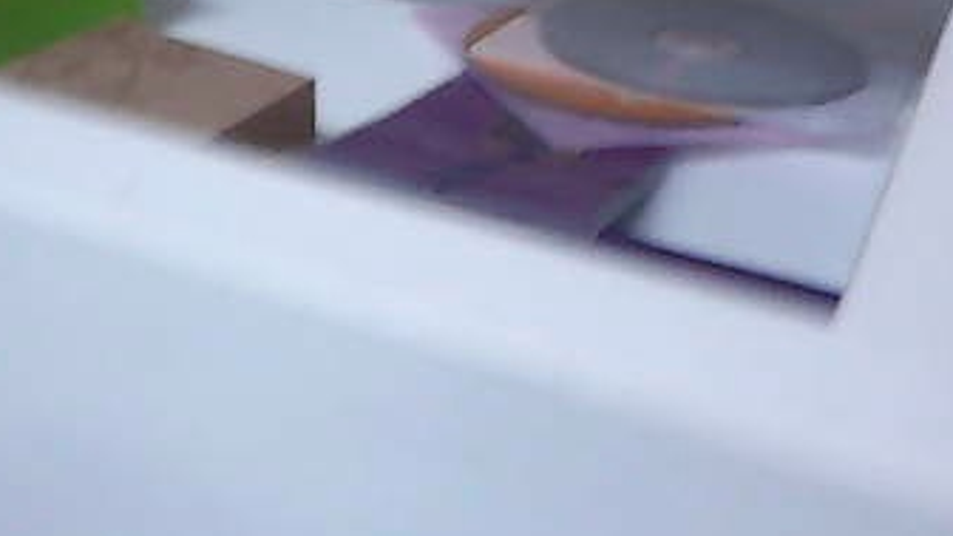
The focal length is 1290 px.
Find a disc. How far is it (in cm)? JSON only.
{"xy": [696, 49], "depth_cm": 46.8}
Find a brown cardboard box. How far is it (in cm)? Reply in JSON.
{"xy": [129, 66], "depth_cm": 39.0}
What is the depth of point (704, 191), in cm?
37.9
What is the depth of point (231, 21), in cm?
49.8
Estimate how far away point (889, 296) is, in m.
0.147
